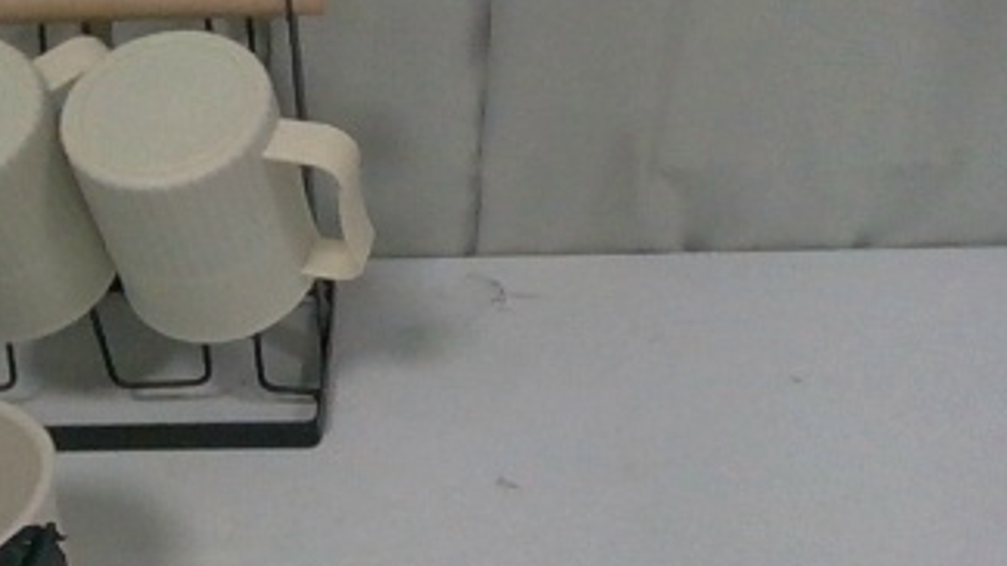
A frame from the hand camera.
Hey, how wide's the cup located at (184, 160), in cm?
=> 8.8 cm
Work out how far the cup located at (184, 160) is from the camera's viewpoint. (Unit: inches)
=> 16.4 in
